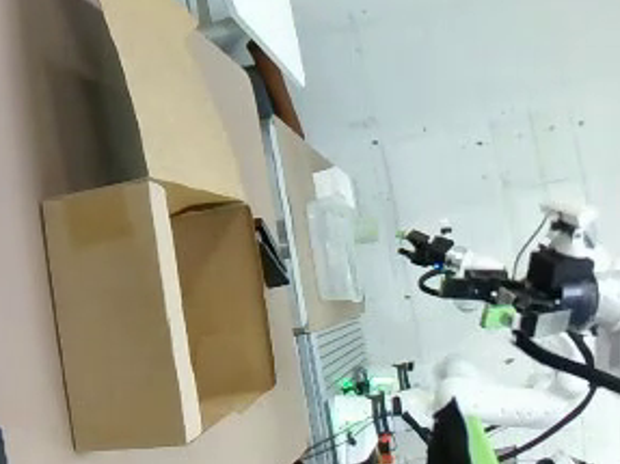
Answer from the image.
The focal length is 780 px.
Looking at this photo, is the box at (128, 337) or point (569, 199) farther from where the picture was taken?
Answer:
Point (569, 199).
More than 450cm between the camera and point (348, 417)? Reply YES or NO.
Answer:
NO.
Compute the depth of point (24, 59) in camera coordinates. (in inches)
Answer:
Approx. 21.4in.
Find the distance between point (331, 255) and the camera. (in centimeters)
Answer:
Approx. 246.4cm.
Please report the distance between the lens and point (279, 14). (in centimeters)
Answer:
Approx. 160.9cm.
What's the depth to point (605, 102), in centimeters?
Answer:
Approx. 343.7cm.
